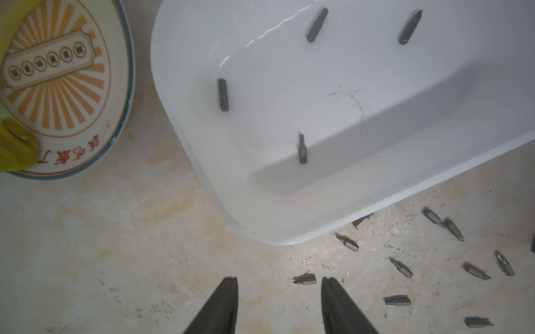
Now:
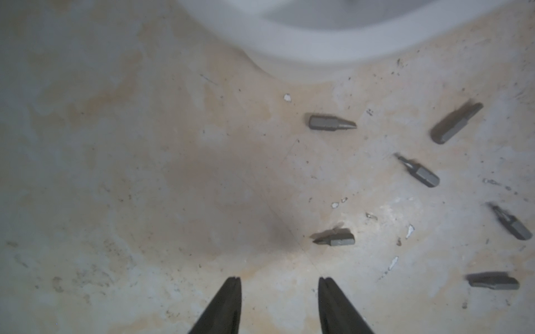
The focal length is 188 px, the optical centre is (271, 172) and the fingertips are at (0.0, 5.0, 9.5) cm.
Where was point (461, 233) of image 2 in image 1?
[377, 274]
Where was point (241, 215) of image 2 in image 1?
[251, 268]
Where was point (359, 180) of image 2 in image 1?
[316, 247]
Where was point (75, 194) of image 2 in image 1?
[153, 259]
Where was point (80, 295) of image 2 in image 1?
[153, 319]
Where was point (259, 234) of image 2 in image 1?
[262, 278]
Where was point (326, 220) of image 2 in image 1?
[300, 269]
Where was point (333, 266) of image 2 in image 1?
[306, 295]
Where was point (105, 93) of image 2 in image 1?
[174, 206]
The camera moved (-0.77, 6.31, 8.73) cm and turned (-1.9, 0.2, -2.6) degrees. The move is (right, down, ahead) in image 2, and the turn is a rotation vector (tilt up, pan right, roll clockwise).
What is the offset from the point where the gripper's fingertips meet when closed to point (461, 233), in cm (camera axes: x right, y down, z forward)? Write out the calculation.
Match in image 1: (377, 274)
Lens distortion: small
Without the rotation = (377, 274) rotated by (1.9, -0.2, 2.6) degrees = (370, 270)
Disparity in x = 370 - 461 = -91 px
Pixels from centre = 370 - 271 = 99 px
Depth = (focal length * move right - pixels from centre * move ahead) / disparity = (188 * (-0.77) - 99 * 8.73) / (-91) = (-144.76 - 864.27) / (-91) = -1009.03 / (-91) = 11.1 cm
Right of the camera ~ 11.3 cm
Down from the camera ~ 3.4 cm
From the fingertips = (right, down, depth) - fingertips = (11.3, 3.4, 11.1) - (0.0, 5.0, 9.5) = (11.3, -1.6, 1.6) cm
Would the fingertips close on that exact spot? no
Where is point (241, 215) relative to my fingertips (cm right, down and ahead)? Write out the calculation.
Match in image 1: (251, 268)
Lens distortion: small, but non-square pixels can throw off triangulation
Estimated depth ~ 11.5 cm
Right of the camera ~ -1.9 cm
Down from the camera ~ 2.4 cm
From the fingertips = (right, down, depth) - fingertips = (-1.9, 2.4, 11.5) - (0.0, 5.0, 9.5) = (-1.9, -2.6, 2.0) cm
Would the fingertips close on that exact spot? no
